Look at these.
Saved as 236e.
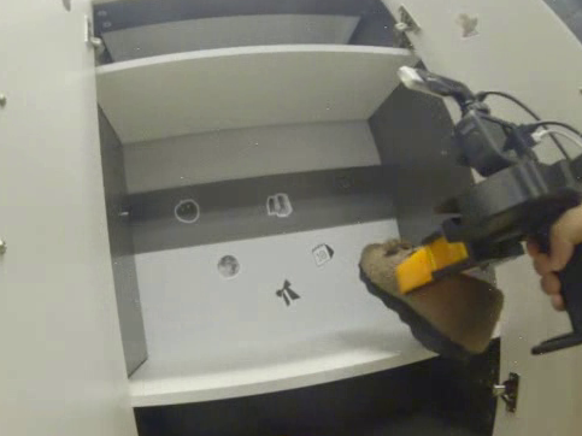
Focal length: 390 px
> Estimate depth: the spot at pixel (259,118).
Close to 73.2 centimetres.
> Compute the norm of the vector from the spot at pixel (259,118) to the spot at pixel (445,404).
Best guess: 68.6 centimetres.
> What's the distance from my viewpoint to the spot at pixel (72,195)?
That's 29.5 centimetres.
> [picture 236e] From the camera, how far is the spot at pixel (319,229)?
It's 74.0 centimetres away.
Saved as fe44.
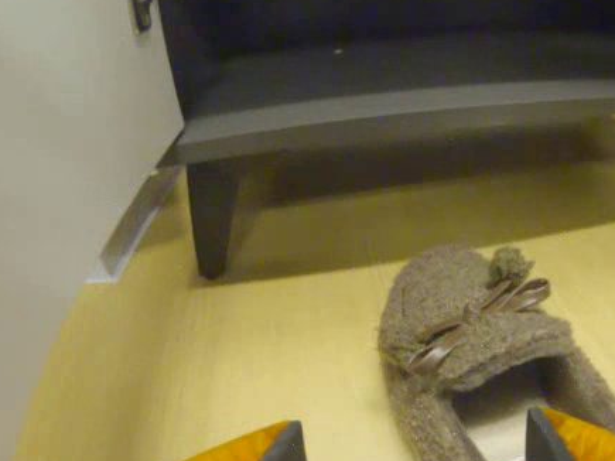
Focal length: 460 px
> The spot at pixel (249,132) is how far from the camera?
I'd say 26.5 centimetres.
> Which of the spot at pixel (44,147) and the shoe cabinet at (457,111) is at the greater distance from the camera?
The shoe cabinet at (457,111) is farther.
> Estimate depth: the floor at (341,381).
Roughly 25.9 centimetres.
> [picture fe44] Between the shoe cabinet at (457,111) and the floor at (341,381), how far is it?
Roughly 19.9 centimetres in a straight line.
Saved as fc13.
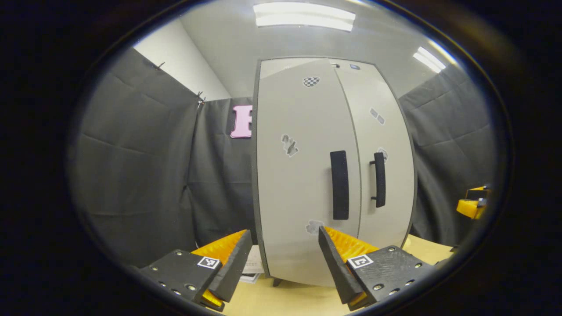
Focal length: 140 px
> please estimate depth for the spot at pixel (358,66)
41.5 centimetres from the camera.
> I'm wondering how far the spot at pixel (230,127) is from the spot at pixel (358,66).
Somewhere around 98.9 centimetres.
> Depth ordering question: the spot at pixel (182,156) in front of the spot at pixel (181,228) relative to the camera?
No
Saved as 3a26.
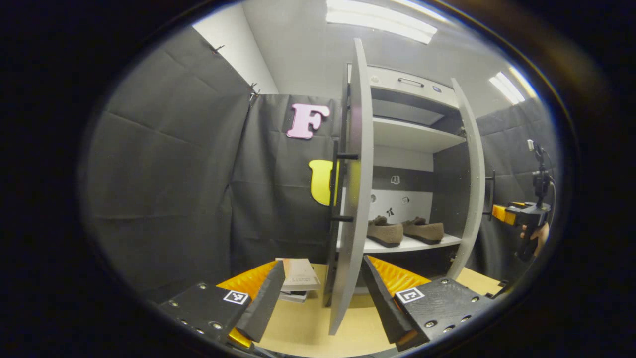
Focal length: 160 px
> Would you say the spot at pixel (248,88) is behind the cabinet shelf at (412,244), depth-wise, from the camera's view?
Yes
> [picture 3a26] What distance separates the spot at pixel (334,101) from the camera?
Approximately 114.4 centimetres.
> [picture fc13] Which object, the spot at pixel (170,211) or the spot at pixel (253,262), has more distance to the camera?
The spot at pixel (170,211).
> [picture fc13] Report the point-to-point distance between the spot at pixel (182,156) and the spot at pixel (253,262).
About 93.3 centimetres, straight-line.
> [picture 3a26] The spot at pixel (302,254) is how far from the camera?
Maybe 99.2 centimetres.
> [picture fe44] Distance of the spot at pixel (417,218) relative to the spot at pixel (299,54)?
Straight line: 21.7 centimetres.
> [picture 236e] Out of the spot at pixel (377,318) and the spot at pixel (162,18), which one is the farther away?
Looks like the spot at pixel (377,318).
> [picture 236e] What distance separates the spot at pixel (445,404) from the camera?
The depth is 58.0 centimetres.
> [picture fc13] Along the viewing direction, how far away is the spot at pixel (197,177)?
Close to 91.6 centimetres.
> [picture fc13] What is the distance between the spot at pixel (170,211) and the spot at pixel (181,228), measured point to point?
roughly 16.8 centimetres
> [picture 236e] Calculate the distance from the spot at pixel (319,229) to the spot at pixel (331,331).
My estimate is 21.8 centimetres.
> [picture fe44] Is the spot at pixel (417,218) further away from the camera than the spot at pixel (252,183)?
No
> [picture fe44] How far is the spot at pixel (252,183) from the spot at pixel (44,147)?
Around 33.5 centimetres.
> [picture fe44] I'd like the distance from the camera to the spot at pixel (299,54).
Around 41.7 centimetres.
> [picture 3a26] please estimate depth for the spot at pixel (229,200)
Somewhere near 93.9 centimetres.
